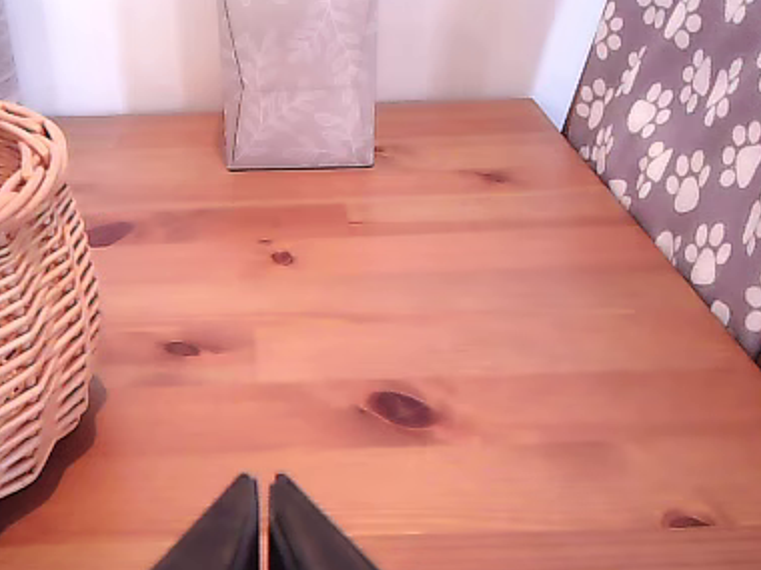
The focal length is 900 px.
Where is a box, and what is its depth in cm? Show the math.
Position in the image: (299, 27)
Edges: (224, 61), (374, 58)
Apparent span = √((374 − 224)² + (61 − 58)²) = 150 px
Real span ≈ 9.3 cm
Distance = focal length × real span ÷ apparent span = 900 × 9.3 ÷ 150 = 55.8 cm
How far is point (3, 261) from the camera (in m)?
0.28
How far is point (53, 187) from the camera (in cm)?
30.3
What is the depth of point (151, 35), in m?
0.69
